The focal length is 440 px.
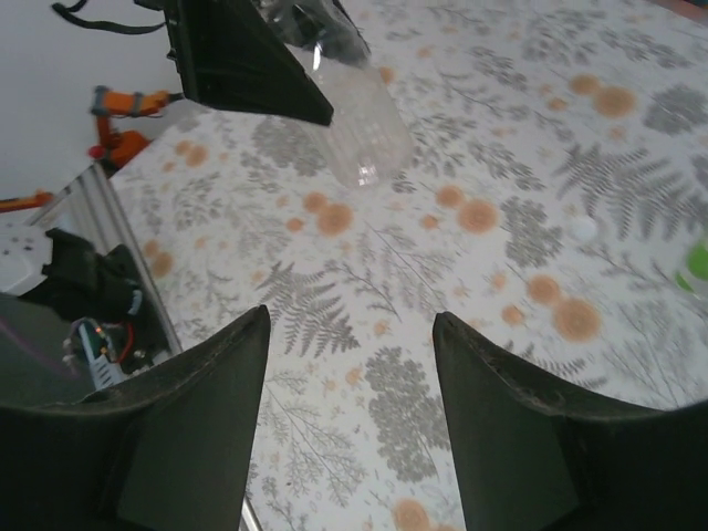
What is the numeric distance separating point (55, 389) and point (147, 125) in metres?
0.463

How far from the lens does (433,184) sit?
20.30 inches

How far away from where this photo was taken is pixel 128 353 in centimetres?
56.4

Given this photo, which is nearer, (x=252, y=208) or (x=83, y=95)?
(x=252, y=208)

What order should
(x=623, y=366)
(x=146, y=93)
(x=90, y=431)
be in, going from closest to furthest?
(x=90, y=431), (x=623, y=366), (x=146, y=93)

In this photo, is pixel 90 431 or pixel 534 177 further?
pixel 534 177

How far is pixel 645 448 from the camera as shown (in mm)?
46

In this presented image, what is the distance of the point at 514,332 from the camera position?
1.390ft

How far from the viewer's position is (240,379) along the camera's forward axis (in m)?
0.112

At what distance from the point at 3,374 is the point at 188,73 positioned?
660 mm

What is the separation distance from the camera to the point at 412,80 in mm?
586

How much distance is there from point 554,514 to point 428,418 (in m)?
0.376

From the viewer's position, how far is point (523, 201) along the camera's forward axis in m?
0.469

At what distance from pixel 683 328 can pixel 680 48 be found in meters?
0.315

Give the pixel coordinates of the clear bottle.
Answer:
[365, 127]

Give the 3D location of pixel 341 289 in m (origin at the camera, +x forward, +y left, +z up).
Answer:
(0.507, 0.017, -0.030)

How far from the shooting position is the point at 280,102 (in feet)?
0.838

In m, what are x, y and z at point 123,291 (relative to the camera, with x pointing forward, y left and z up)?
(0.574, 0.309, -0.037)
